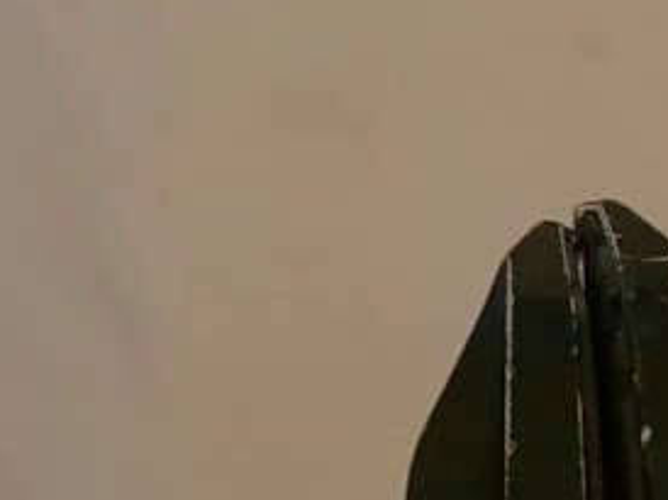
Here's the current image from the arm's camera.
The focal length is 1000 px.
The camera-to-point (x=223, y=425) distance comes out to 47.6 cm.
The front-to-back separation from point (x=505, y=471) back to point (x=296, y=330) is 42.2 cm.
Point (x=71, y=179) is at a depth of 57.8 cm.
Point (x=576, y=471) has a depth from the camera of 7.2 cm.
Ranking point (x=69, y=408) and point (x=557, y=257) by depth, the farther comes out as point (x=69, y=408).
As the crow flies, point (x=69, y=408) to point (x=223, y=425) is 7.5 cm.
